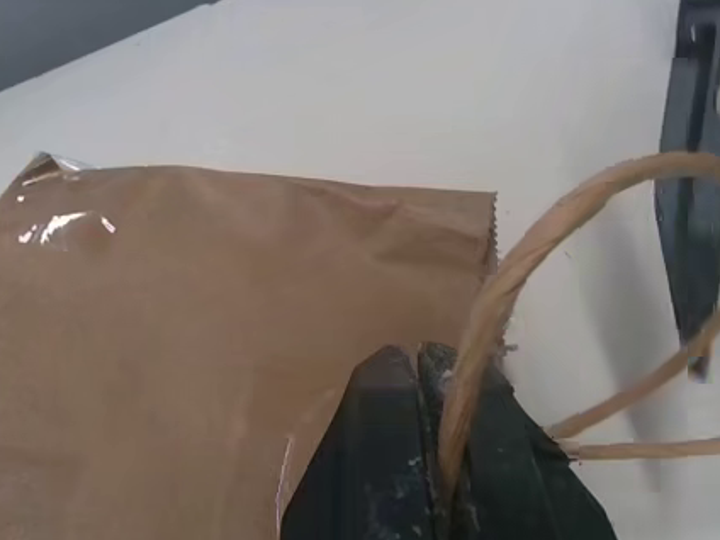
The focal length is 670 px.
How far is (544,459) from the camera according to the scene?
6.7 cm

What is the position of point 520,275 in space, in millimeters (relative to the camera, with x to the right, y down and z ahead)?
(17, 1, 71)

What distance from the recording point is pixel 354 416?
71 millimetres

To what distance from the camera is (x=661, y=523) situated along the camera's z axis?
6.46 inches

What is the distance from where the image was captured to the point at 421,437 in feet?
0.22

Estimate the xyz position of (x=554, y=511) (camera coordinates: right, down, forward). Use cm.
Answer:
(1.8, 2.3, 6.1)

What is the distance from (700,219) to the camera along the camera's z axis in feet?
0.52

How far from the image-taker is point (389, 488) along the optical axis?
6.2 centimetres

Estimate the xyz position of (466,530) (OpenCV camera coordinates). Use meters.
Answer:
(0.010, 0.024, 0.060)

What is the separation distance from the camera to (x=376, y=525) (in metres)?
0.06

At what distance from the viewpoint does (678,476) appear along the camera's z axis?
169mm

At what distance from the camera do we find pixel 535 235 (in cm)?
7.3

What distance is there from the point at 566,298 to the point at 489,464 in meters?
0.15
